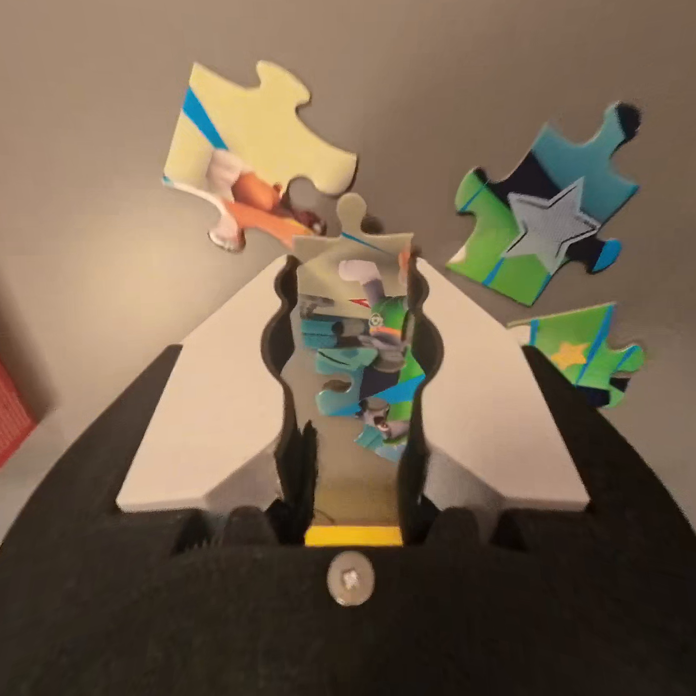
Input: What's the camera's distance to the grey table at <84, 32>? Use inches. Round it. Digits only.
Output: 4
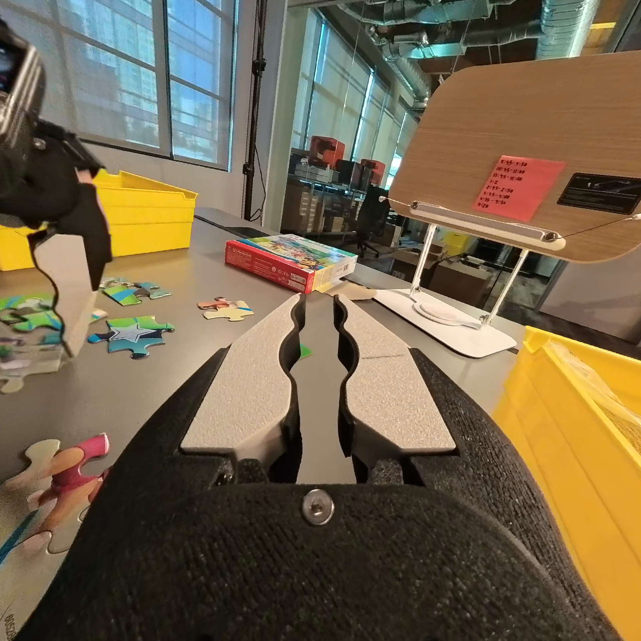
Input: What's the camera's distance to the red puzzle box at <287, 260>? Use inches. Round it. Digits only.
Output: 18
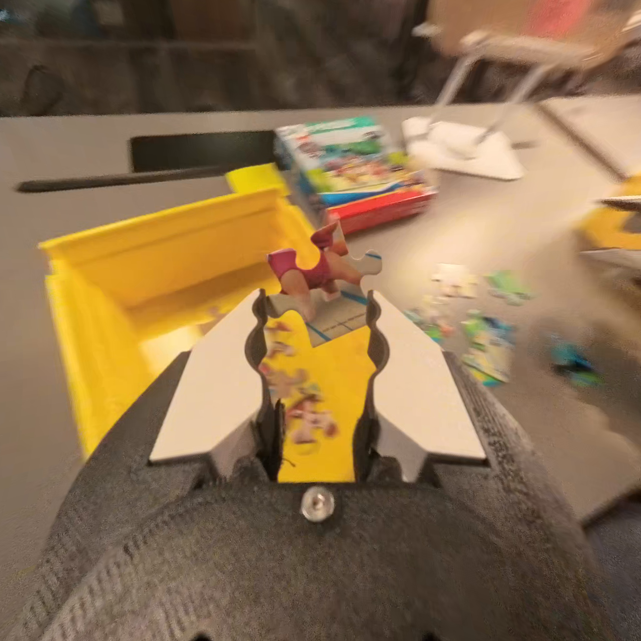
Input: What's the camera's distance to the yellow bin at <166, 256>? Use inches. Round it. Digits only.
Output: 11
